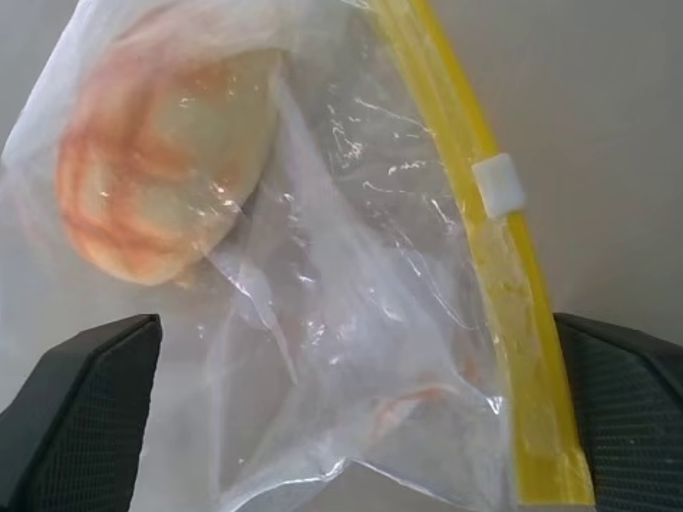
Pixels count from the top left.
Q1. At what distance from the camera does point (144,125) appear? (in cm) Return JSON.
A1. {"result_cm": 16.2}

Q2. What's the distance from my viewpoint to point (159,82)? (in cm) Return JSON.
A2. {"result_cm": 16.4}

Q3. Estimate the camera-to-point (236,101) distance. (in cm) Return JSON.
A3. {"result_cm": 16.3}

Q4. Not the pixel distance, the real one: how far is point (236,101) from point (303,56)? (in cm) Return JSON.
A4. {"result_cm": 2.3}

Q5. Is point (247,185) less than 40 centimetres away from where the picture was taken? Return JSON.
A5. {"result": true}

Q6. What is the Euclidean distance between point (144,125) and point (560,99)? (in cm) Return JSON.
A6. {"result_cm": 11.0}

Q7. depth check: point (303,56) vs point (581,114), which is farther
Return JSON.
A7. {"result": "point (303,56)"}

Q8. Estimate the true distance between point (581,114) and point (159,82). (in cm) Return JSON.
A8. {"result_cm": 11.3}

